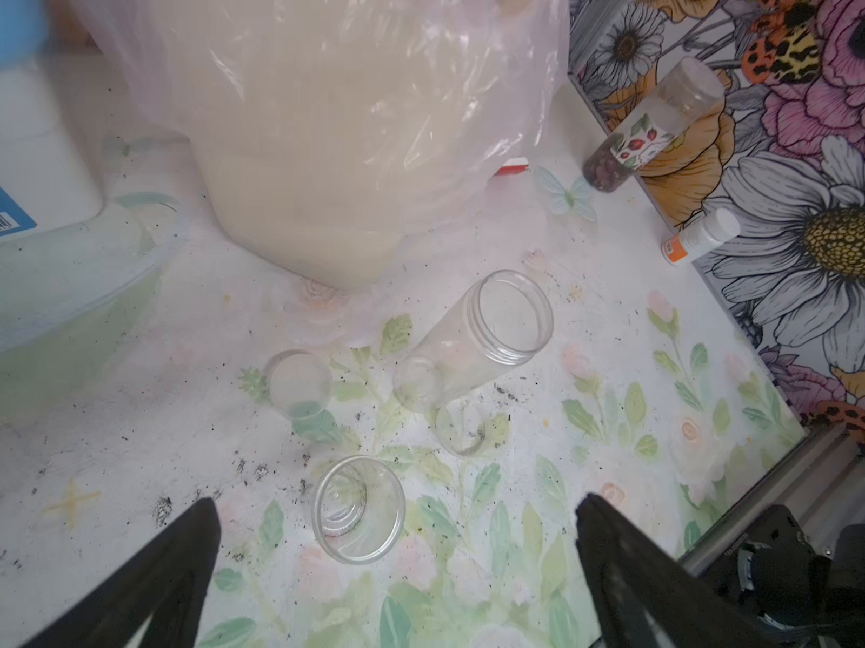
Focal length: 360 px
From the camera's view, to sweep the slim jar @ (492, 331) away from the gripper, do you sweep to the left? No.
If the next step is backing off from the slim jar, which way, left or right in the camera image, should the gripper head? Left.
